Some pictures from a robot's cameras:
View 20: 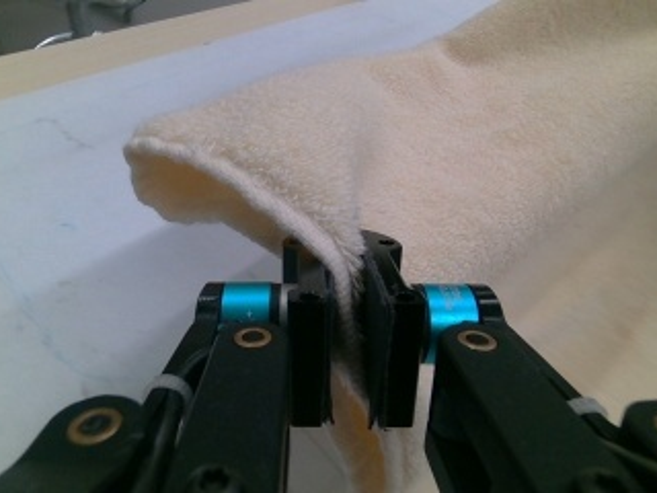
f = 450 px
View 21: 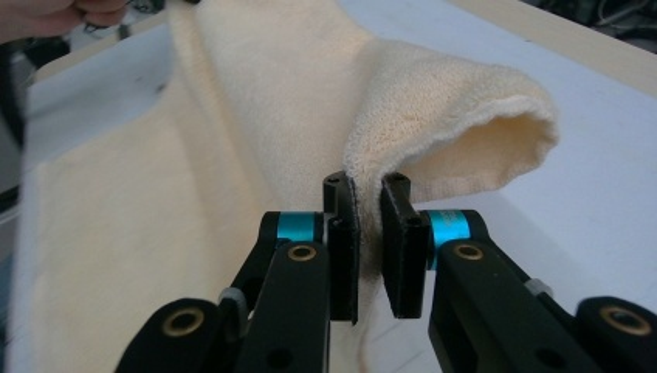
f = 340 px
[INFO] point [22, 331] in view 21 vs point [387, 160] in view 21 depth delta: 4.7 inches
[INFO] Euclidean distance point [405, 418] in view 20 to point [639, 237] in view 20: 12.0 inches
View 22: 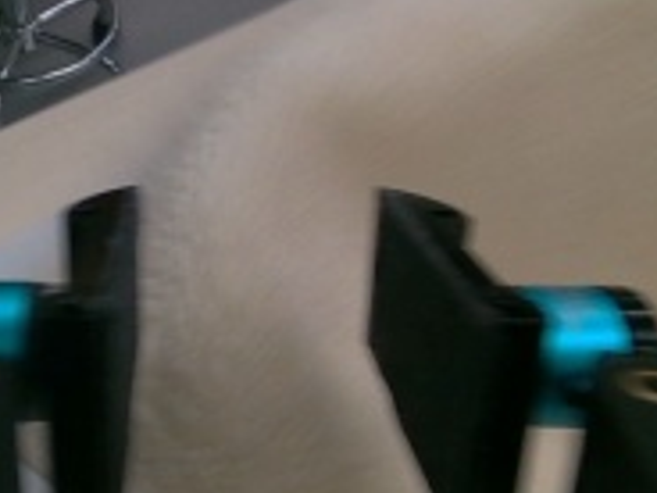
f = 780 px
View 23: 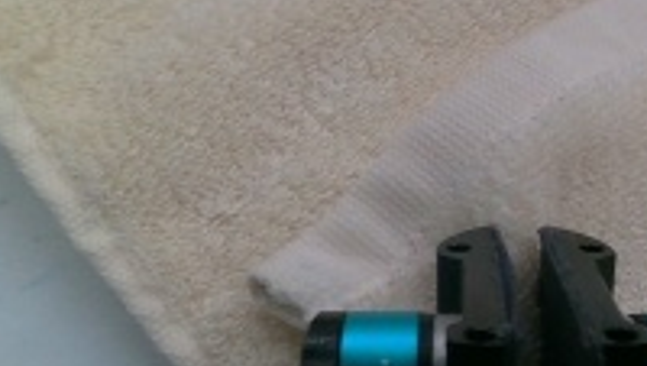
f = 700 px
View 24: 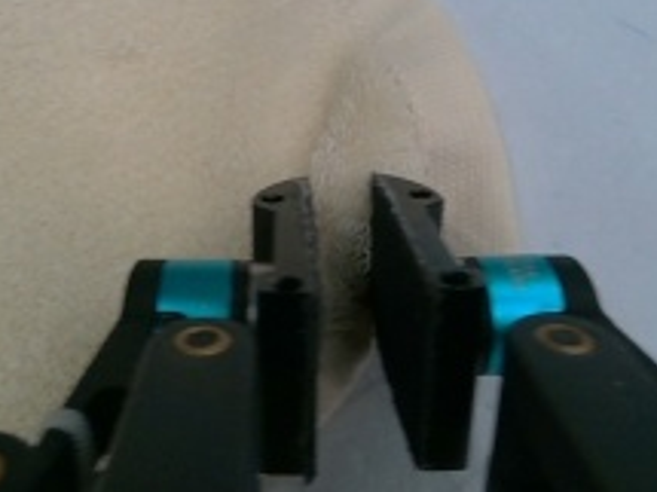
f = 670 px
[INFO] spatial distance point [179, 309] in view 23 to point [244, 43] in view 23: 2.2 inches
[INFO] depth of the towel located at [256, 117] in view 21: 7.9 inches
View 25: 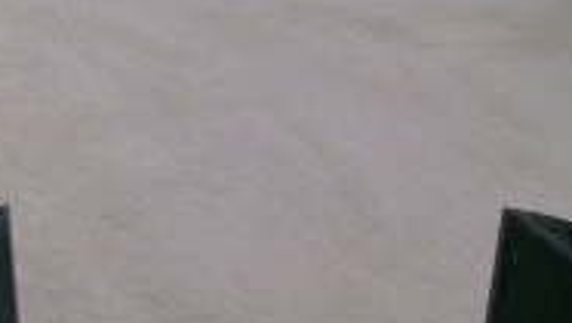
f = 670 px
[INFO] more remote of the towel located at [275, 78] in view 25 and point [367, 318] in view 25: the towel located at [275, 78] in view 25
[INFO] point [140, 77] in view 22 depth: 15.6 inches
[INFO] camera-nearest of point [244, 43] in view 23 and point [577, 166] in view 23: point [577, 166] in view 23
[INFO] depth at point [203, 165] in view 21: 12.0 inches
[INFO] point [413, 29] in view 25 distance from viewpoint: 11.3 inches
